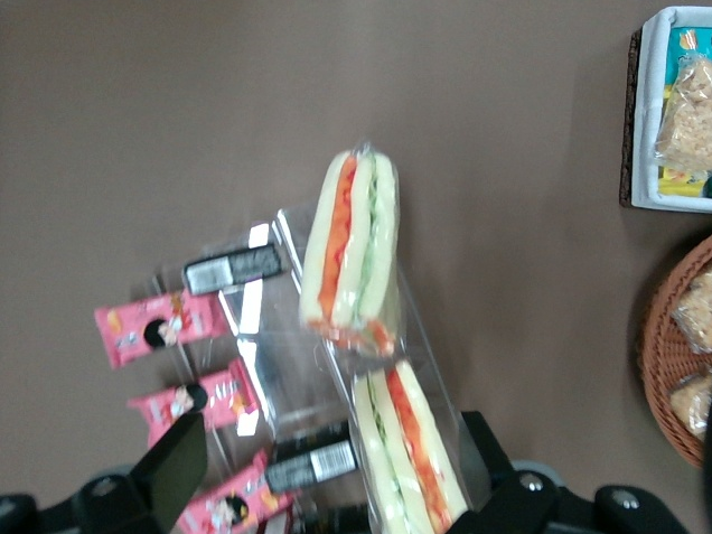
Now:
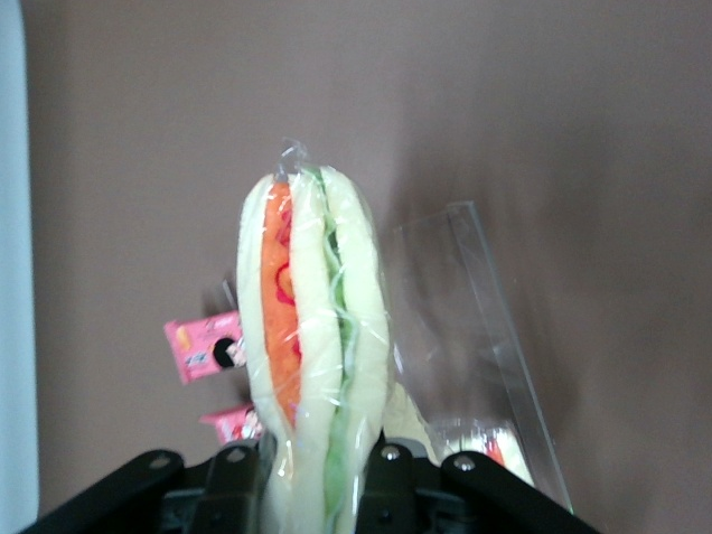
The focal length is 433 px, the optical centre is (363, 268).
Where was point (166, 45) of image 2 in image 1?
[104, 63]
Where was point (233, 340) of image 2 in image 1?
[164, 321]
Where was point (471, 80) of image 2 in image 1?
[371, 105]
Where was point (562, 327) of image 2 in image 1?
[453, 305]
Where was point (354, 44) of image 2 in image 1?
[275, 72]
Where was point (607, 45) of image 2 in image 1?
[471, 84]
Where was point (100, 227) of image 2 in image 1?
[25, 227]
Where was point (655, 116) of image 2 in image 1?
[509, 138]
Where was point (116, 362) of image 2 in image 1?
[35, 362]
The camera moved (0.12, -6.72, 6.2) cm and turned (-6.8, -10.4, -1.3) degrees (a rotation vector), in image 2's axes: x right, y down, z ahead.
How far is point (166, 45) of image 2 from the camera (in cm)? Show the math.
Match in image 1: (104, 63)
Lens distortion: small
With the camera's turn undone = (104, 63) rotated by (6.8, 10.4, 1.3) degrees = (194, 13)
Disparity in y = 13 - 45 = -32 px
Pixels from centre = 13 - 268 = -255 px
Depth = (focal length * move down - pixels from centre * move ahead) / disparity = (433 * (-6.72) - (-255) * 6.2) / (-32) = (-2909.76 - (-1581)) / (-32) = -1328.76 / (-32) = 41.5 cm
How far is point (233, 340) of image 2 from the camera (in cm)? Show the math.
Match in image 1: (164, 321)
Lens distortion: small
With the camera's turn undone = (164, 321) rotated by (6.8, 10.4, 1.3) degrees = (253, 264)
Disparity in y = 264 - 340 = -76 px
Pixels from centre = 264 - 268 = -4 px
Depth = (focal length * move down - pixels from centre * move ahead) / disparity = (433 * (-6.72) - (-4) * 6.2) / (-76) = (-2909.76 - (-24.8)) / (-76) = -2884.96 / (-76) = 38.0 cm
